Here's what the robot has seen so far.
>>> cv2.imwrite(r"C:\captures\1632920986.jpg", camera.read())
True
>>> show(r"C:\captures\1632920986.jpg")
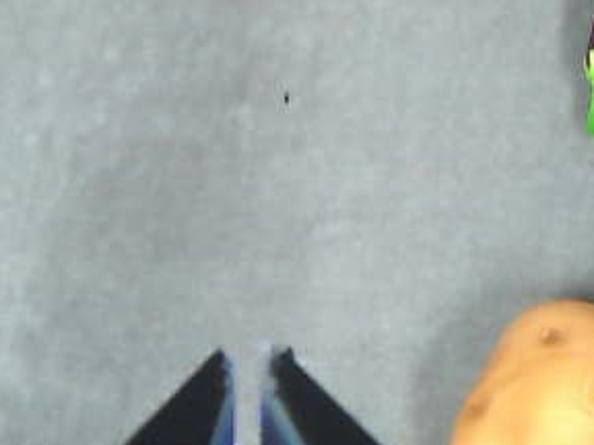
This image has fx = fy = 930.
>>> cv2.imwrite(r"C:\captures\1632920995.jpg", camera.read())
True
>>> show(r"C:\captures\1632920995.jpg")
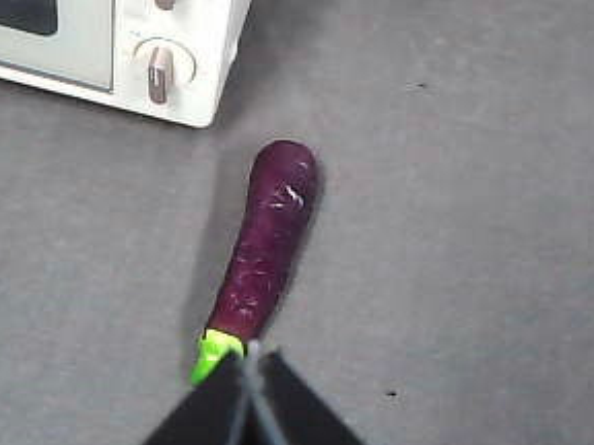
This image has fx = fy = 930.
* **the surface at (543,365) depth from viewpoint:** 567 mm.
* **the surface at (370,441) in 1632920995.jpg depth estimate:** 518 mm.
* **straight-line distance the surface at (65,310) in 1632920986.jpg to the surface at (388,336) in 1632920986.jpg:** 169 mm.
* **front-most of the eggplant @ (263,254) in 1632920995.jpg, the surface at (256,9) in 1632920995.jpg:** The eggplant @ (263,254) in 1632920995.jpg.
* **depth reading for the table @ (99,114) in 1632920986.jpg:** 479 mm.
